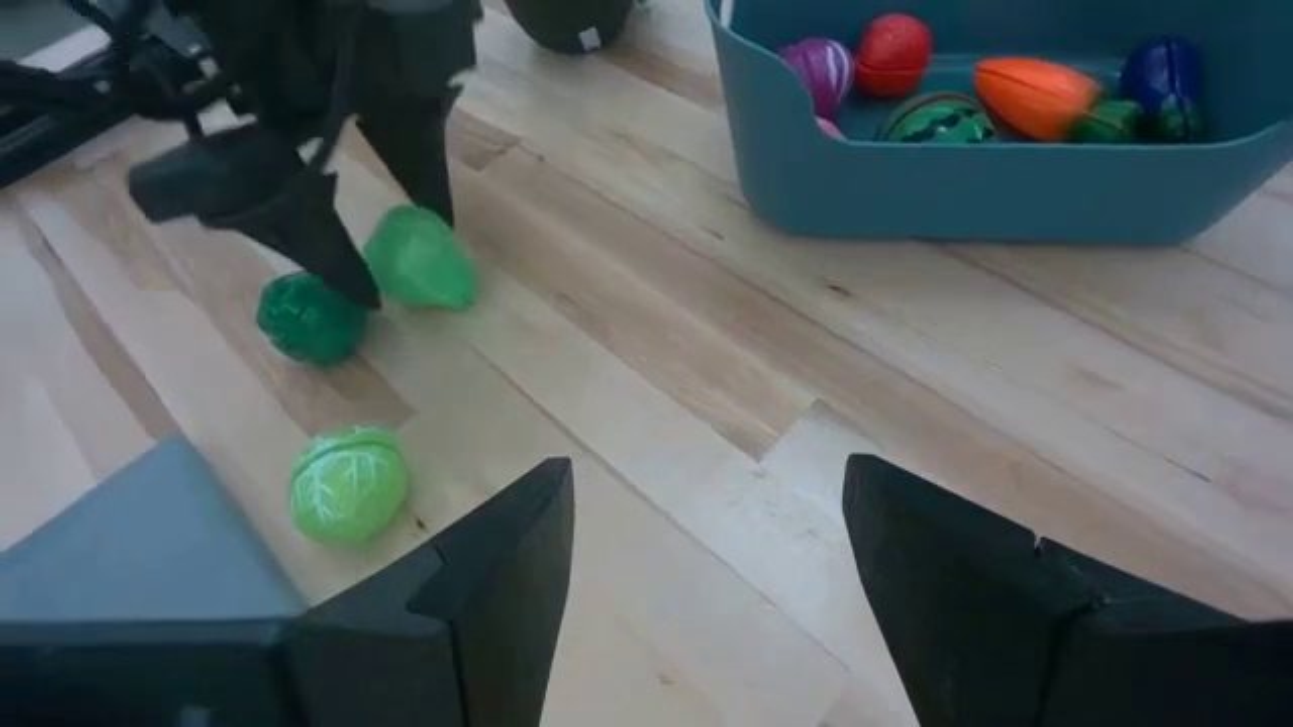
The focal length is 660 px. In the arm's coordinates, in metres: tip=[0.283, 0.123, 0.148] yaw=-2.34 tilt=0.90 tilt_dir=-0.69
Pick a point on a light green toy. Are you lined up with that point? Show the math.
Light green toy: at (348, 471)
Going straight down, the gripper lands at: (718, 638)
Gap right in the picture ≈ -0.148 m
Gap up in the picture ≈ 0.060 m
Picture right, in the arm's axes = (cos(yaw), sin(yaw)) = (cos(-2.34), sin(-2.34)) = (-0.696, -0.718)
Picture up, in the arm's axes = (-sin(yaw), cos(yaw)) = (0.718, -0.696)
Move = gap right × picture right + gap up × picture up = -0.148 × (-0.696, -0.718) + 0.060 × (0.718, -0.696) = (0.146, 0.065) m
Target = tip + move = (0.283, 0.123) + (0.146, 0.065) = (0.429, 0.188) m
Length of the move = √(0.146² + 0.065²) = 0.160 m
Lined up (within 0.02 m)? 0.160 ≥ 0.02, so no
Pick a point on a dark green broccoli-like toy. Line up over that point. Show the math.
Dark green broccoli-like toy: at (312, 322)
Going straight down, the gripper lands at: (718, 638)
Gap right in the picture ≈ -0.193 m
Gap up in the picture ≈ 0.146 m
Picture right, in the arm's axes = (cos(yaw), sin(yaw)) = (cos(-2.34), sin(-2.34)) = (-0.696, -0.718)
Picture up, in the arm's axes = (-sin(yaw), cos(yaw)) = (0.718, -0.696)
Move = gap right × picture right + gap up × picture up = -0.193 × (-0.696, -0.718) + 0.146 × (0.718, -0.696) = (0.239, 0.037) m
Target = tip + move = (0.283, 0.123) + (0.239, 0.037) = (0.522, 0.160) m
Length of the move = √(0.239² + 0.037²) = 0.242 m
Lined up before moving (within 0.02 m)? 0.242 ≥ 0.02, so no
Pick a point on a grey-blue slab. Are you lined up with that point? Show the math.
Grey-blue slab: at (150, 554)
Going straight down, the gripper lands at: (718, 638)
Gap right in the picture ≈ -0.248 m
Gap up in the picture ≈ 0.036 m
Picture right, in the arm's axes = (cos(yaw), sin(yaw)) = (cos(-2.34), sin(-2.34)) = (-0.696, -0.718)
Picture up, in the arm's axes = (-sin(yaw), cos(yaw)) = (0.718, -0.696)
Move = gap right × picture right + gap up × picture up = -0.248 × (-0.696, -0.718) + 0.036 × (0.718, -0.696) = (0.198, 0.153) m
Target = tip + move = (0.283, 0.123) + (0.198, 0.153) = (0.481, 0.276) m
Length of the move = √(0.198² + 0.153²) = 0.250 m
Lined up (within 0.02 m)? 0.250 ≥ 0.02, so no
